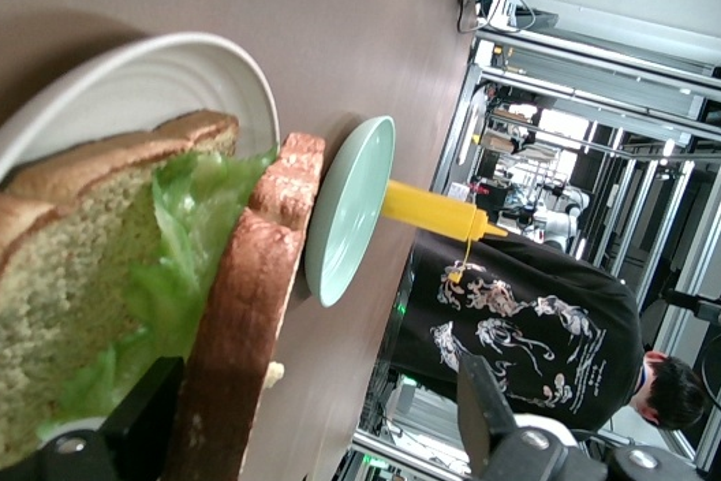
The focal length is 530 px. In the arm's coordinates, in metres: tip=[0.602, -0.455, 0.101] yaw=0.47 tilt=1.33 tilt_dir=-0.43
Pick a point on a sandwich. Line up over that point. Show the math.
Sandwich: at (86, 268)
Where the gripper would land: (171, 311)
Gap right in the picture: about -0.002 m
Gap up in the picture: about 0.016 m
Picture right, in the arm's axes = (cos(yaw), sin(yaw)) = (cos(0.47), sin(0.47)) = (0.892, 0.453)
Picture up, in the arm's axes = (-sin(yaw), cos(yaw)) = (-0.453, 0.892)
Move = gap right * picture right + gap up * picture up = -0.002 * (0.892, 0.453) + 0.016 * (-0.453, 0.892) = (-0.009, 0.013) m
New position = tip + move = (0.602, -0.455) + (-0.009, 0.013) = (0.593, -0.442) m
Length of the move = sqrt((-0.009)^2 + 0.013^2) = 0.016 m
Already lined up (within 0.02 m)? 0.016 < 0.02, so yes
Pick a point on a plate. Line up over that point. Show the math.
Plate: at (342, 238)
Where the gripper would land: (171, 311)
Gap right in the picture: about 0.212 m
Gap up in the picture: about -0.338 m (measured parallel to the ground, though from here the point appears above the landing spot)
Picture right, in the arm's axes = (cos(yaw), sin(yaw)) = (cos(0.47), sin(0.47)) = (0.892, 0.453)
Picture up, in the arm's axes = (-sin(yaw), cos(yaw)) = (-0.453, 0.892)
Move = gap right * picture right + gap up * picture up = 0.212 * (0.892, 0.453) + (-0.338) * (-0.453, 0.892) = (0.342, -0.205) m
New position = tip + move = (0.602, -0.455) + (0.342, -0.205) = (0.944, -0.660) m
Length of the move = sqrt(0.342^2 + (-0.205)^2) = 0.399 m
Already lined up (within 0.02 m)? 0.399 >= 0.02, so no
